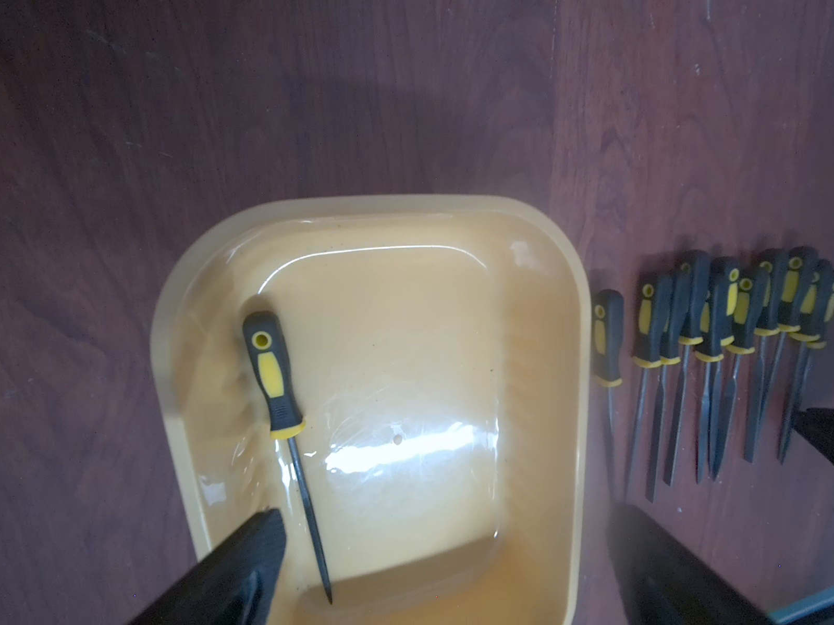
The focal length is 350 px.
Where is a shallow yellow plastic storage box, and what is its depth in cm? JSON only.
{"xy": [427, 296], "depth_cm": 19.8}
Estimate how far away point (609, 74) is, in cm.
20.4
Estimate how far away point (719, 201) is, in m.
0.246
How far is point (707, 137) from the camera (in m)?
0.232
